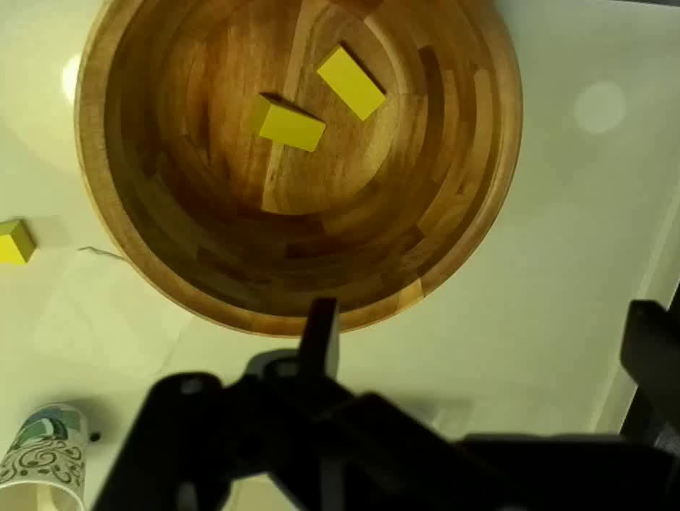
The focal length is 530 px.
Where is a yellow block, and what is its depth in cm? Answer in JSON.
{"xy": [345, 77], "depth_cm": 45.2}
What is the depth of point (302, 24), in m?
0.433
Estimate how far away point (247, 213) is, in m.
0.484
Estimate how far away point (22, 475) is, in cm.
45.8
